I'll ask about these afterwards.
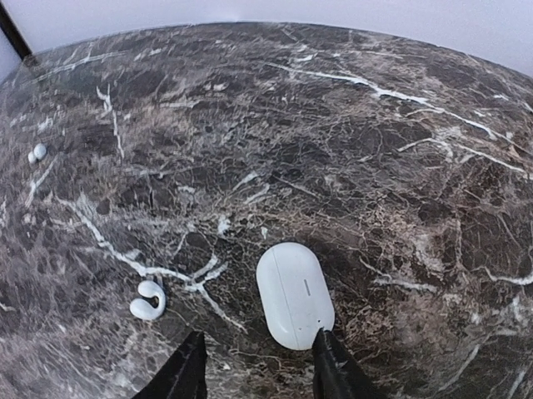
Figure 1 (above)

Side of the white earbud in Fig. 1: left.
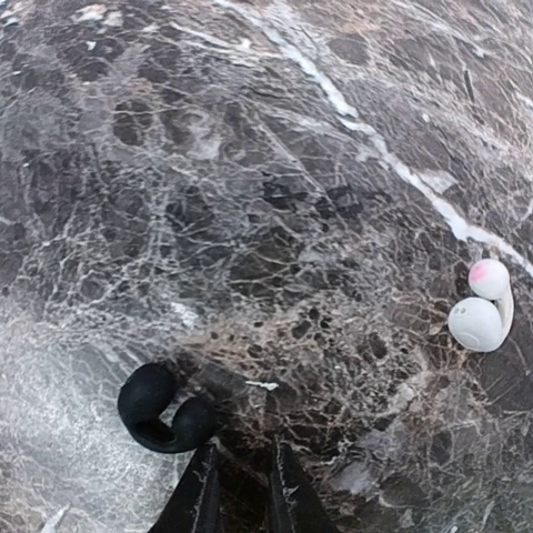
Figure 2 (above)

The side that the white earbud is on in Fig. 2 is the right.
